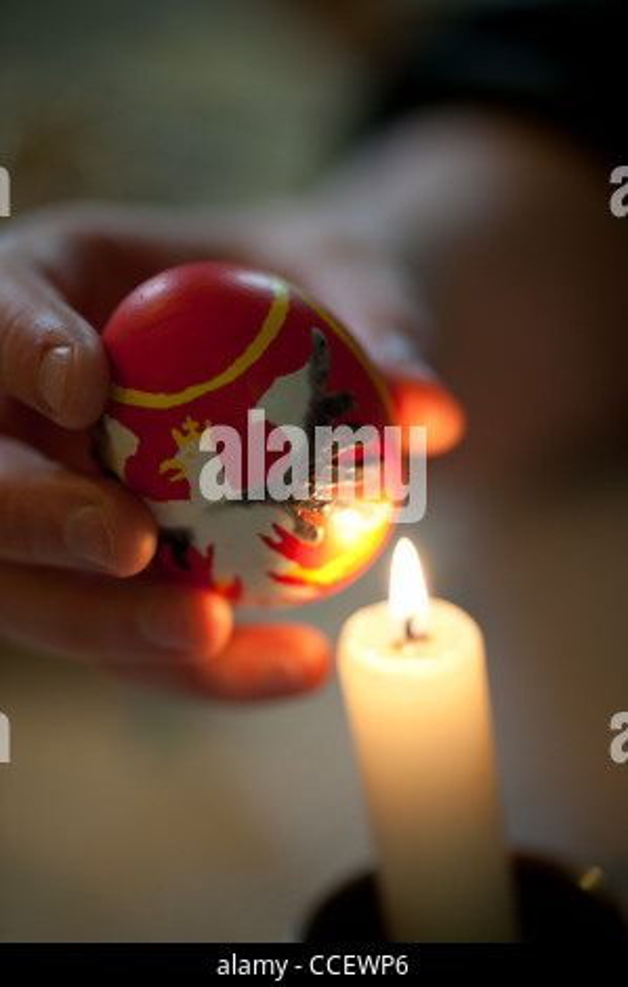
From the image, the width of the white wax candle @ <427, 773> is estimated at 0.020 meters.
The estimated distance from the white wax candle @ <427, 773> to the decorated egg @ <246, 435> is 0.059 meters.
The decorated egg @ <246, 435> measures 0.043 meters across.
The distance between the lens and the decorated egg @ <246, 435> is 0.239 meters.
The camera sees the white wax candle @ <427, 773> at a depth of 0.230 meters.
